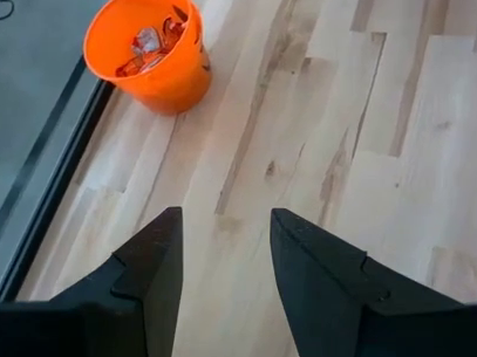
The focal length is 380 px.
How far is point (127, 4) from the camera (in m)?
0.50
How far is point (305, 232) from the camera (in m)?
0.09
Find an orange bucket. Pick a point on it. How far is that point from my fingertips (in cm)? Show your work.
Where the fingertips would meet: at (228, 224), depth ≈ 11.0 cm
Orange bucket: at (170, 86), depth ≈ 45.7 cm
Ahead = object depth - fingertip depth = 45.7 - 11.0 = 34.7 cm
Right of the fingertips ≈ -3.7 cm
Down from the fingertips ≈ -10.6 cm
Total distance = √(ahead² + right² + down²) = √(34.7² + (-3.7)² + (-10.6)²) = 36.5 cm
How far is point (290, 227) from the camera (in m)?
0.09
